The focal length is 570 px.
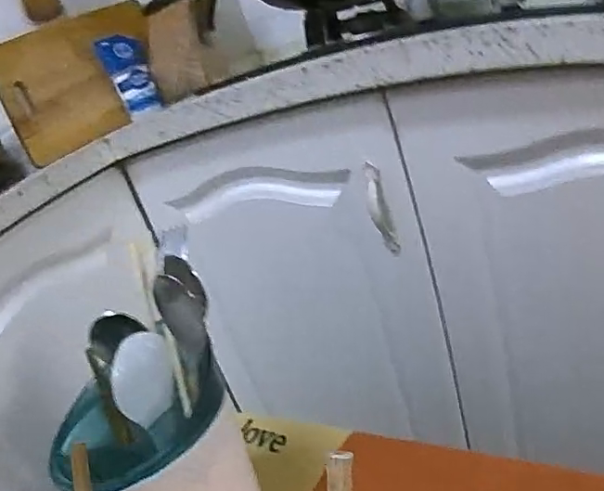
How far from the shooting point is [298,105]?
63.9cm

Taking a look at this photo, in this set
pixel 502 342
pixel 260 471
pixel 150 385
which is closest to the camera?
pixel 150 385

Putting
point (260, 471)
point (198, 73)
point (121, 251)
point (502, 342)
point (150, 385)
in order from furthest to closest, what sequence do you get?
point (198, 73)
point (121, 251)
point (502, 342)
point (260, 471)
point (150, 385)

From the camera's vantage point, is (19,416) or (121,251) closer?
(19,416)

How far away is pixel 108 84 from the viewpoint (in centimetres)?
113.3

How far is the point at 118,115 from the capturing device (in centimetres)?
114.7

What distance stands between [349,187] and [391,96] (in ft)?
0.416

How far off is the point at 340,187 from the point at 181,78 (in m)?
0.638

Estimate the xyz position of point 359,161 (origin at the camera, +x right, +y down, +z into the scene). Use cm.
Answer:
(6.2, -9.6, 63.2)

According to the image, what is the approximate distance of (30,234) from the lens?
28.97 inches

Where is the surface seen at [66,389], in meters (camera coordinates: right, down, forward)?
(-0.342, 0.188, 0.760)

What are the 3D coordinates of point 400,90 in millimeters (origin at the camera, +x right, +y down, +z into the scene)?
(95, -163, 568)

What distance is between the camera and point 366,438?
406 mm

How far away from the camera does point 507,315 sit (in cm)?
61.3

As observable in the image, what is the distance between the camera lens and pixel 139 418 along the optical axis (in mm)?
330

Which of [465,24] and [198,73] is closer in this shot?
[465,24]

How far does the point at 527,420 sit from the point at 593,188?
32.5 centimetres

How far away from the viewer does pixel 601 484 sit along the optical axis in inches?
11.52

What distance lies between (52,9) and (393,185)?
2.925ft

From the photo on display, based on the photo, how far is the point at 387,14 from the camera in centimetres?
84.2

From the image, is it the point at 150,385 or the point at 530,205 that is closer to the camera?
the point at 150,385

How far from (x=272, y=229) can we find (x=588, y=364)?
42.7 cm

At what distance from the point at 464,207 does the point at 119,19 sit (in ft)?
3.085
